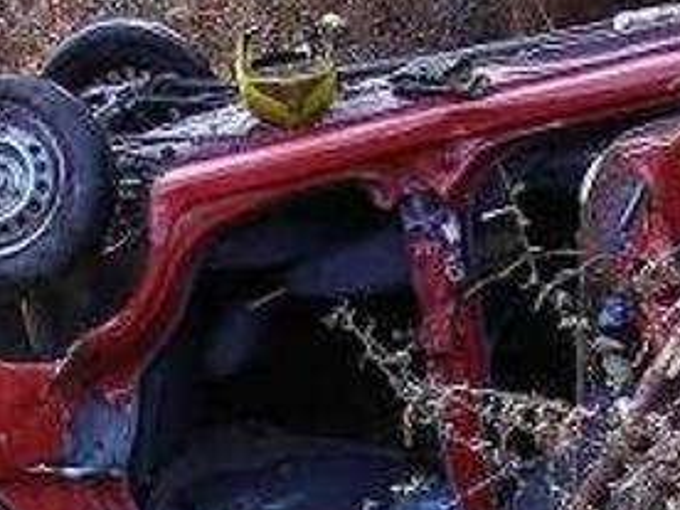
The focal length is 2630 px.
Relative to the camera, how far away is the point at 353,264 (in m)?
5.75

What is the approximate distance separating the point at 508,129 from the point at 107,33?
5.93ft

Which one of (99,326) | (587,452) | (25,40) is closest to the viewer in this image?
(587,452)

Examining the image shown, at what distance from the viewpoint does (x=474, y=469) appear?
17.7ft

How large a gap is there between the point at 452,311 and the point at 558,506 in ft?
2.81

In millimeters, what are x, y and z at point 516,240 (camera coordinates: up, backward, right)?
(31, -5590, 373)

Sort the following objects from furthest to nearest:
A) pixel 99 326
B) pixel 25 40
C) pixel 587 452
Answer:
pixel 25 40
pixel 99 326
pixel 587 452

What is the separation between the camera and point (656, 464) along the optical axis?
390cm

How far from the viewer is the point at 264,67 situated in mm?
5792

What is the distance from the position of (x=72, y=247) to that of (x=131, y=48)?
1.44 m

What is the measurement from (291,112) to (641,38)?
84cm

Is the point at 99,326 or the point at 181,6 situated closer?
the point at 99,326

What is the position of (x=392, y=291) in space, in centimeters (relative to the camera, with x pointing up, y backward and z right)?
(-8, -575, 12)

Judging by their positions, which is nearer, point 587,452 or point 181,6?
point 587,452

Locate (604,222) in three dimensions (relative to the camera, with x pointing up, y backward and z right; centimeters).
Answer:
(6, -512, 51)

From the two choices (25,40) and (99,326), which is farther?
(25,40)

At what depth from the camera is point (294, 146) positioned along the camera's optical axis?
5.53 meters

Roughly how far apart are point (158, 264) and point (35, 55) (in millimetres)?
3871

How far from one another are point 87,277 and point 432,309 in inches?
32.7

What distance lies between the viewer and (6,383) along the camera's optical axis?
5.73 m

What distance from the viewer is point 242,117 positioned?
6.03 metres

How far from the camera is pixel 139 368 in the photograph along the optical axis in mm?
5760

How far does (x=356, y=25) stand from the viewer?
8.72 meters
